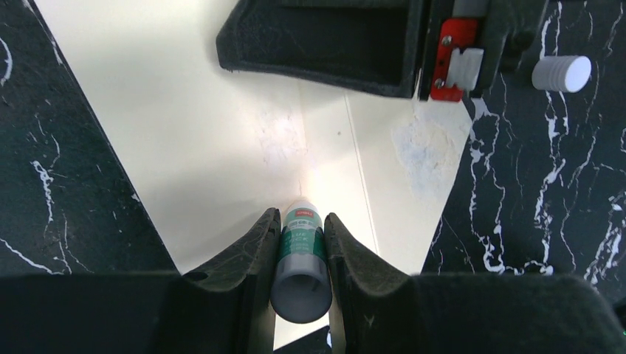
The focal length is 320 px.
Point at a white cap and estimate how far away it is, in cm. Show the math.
Location: (562, 73)
Opposite edges: (561, 56), (561, 91)
Apparent size = 91 - 56 = 35 px
Real size ~ 2.0 cm
Distance from the camera = focal length * real size / apparent size = 320 * 2.0 / 35 = 18.3 cm
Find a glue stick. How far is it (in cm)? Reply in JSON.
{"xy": [300, 296], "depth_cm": 10.4}
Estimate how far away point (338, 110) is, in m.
0.164
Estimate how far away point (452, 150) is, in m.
0.196
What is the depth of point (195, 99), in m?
0.140
